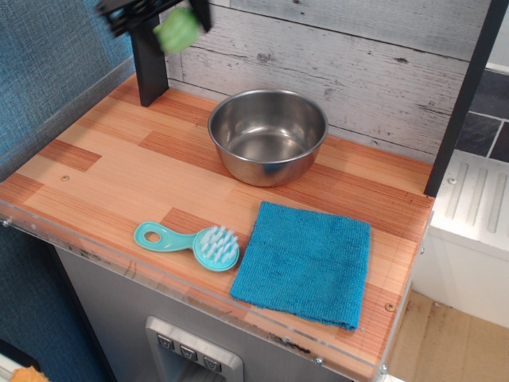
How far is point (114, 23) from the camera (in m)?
0.38
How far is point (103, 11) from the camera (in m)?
0.36
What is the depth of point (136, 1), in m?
0.36
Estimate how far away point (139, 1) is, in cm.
36.4
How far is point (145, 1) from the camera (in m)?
0.38
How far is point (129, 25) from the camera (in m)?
0.39
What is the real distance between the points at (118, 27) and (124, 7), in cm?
2.2
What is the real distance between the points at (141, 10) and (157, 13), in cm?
1.3
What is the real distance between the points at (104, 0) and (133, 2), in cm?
2.3
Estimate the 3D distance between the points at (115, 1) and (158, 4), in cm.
3.4
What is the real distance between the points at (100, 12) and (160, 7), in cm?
4.7
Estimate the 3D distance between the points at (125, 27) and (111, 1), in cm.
2.4
